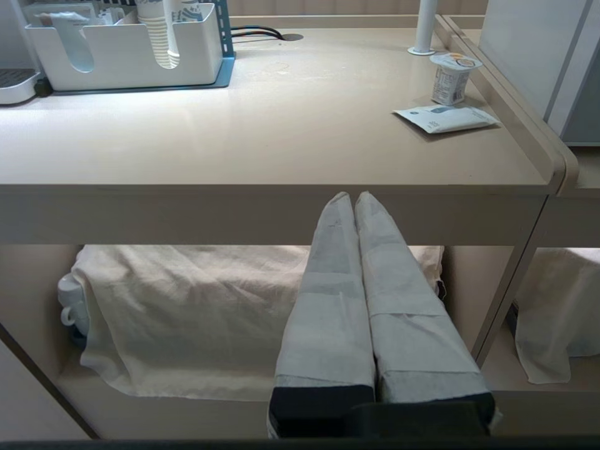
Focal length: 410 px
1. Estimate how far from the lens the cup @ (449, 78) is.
59.5 centimeters.
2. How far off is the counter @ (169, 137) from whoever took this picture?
57.2 centimeters.
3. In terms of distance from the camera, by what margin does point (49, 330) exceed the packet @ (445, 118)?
23.4 centimeters.
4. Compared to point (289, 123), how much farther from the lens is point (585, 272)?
11.9 centimeters.
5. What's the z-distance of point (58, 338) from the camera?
83.4 centimeters.
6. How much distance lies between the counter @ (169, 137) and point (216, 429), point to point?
65.3 centimeters.
